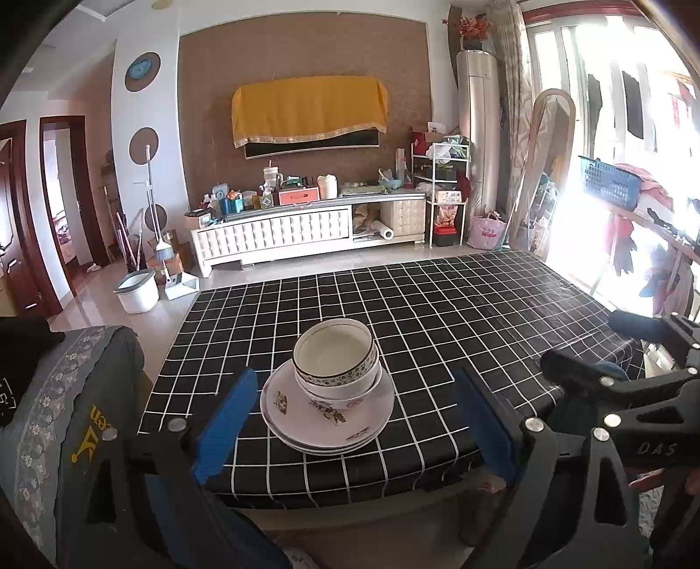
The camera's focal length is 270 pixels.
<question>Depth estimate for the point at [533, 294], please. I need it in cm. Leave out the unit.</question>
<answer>60.9</answer>
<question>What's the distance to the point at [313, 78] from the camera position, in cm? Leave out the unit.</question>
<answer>147.3</answer>
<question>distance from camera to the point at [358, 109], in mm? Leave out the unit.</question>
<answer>1654</answer>
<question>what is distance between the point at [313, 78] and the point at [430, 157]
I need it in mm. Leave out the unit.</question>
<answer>1054</answer>
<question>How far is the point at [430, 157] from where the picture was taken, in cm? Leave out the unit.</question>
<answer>168.5</answer>
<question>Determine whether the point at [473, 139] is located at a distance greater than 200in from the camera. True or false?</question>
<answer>False</answer>
